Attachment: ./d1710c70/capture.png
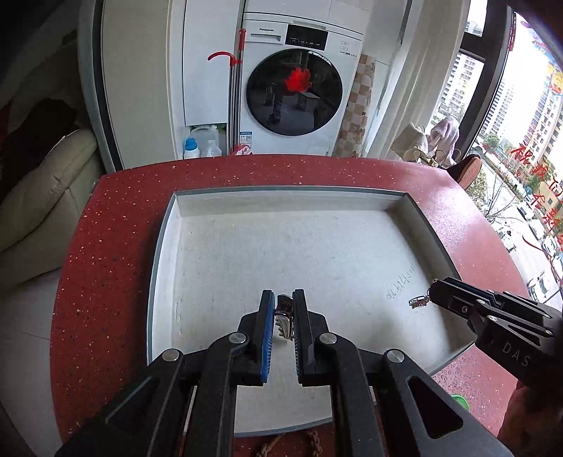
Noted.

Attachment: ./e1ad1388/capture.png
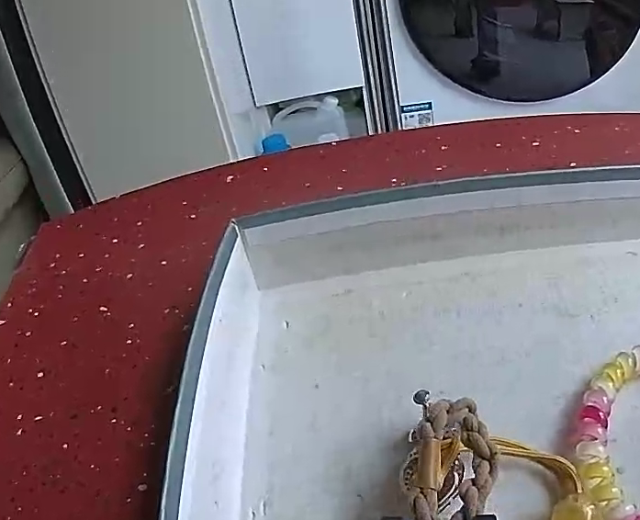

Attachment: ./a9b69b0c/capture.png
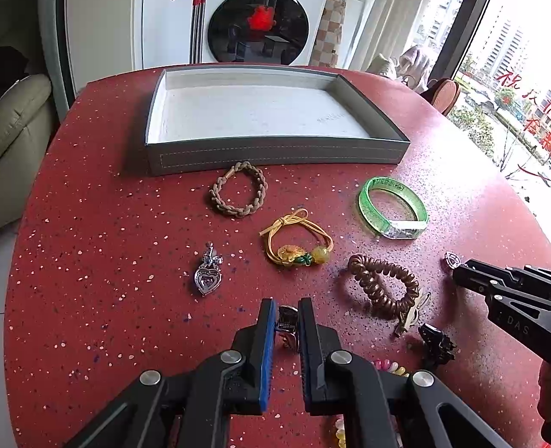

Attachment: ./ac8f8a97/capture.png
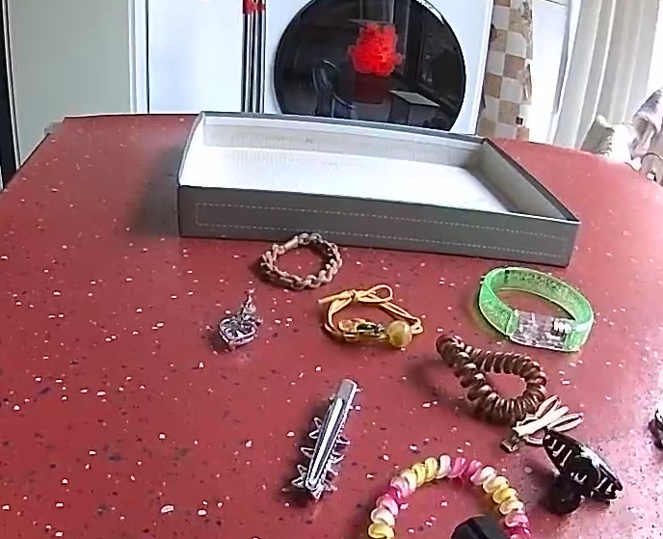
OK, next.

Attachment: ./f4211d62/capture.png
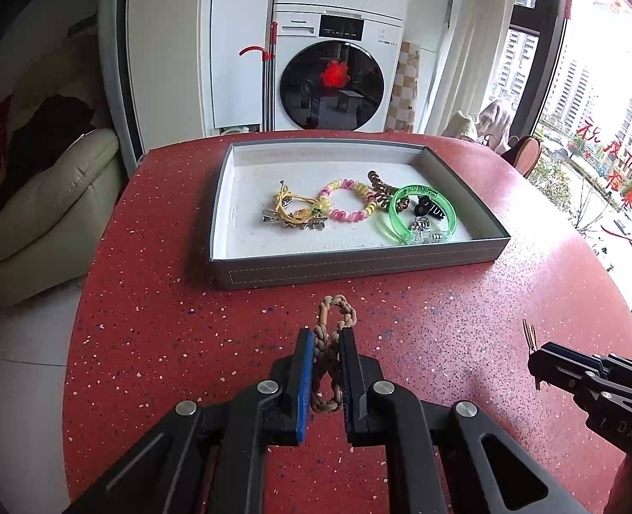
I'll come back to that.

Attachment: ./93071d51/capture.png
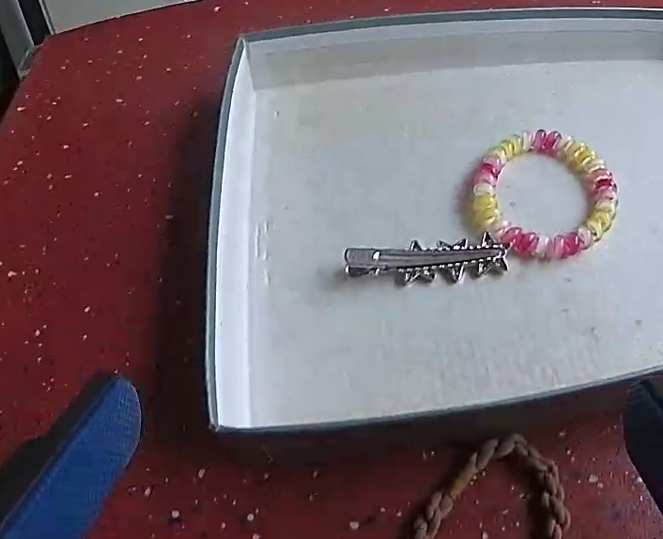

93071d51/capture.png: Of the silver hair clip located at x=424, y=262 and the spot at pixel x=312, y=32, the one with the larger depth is the spot at pixel x=312, y=32.
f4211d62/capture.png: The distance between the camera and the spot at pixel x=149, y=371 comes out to 15.5 cm.
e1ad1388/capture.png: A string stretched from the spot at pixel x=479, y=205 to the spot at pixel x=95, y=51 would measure 75.7 cm.
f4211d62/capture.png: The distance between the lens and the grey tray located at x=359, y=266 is 21.2 cm.
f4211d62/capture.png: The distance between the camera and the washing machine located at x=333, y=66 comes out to 98.4 cm.
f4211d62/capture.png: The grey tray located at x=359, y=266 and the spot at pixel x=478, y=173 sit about 37.0 cm from each other.
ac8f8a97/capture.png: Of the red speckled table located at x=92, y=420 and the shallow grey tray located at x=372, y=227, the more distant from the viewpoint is the shallow grey tray.
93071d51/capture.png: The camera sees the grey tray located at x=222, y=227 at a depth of 21.2 cm.
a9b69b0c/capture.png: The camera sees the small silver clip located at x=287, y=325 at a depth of 12.4 cm.
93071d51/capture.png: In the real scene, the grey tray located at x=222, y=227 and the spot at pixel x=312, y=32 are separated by 13.2 cm, point to point.
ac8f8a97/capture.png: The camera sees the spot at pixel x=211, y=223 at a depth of 38.5 cm.
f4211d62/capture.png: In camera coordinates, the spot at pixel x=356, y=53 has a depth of 94.5 cm.
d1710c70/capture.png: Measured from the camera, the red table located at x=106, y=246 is 18.8 cm away.
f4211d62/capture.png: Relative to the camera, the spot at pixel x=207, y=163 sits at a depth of 35.5 cm.
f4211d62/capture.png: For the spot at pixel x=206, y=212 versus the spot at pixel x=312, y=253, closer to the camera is the spot at pixel x=312, y=253.
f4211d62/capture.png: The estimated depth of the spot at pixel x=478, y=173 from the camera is 41.2 cm.
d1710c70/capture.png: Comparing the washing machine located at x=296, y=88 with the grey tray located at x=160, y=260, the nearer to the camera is the grey tray.
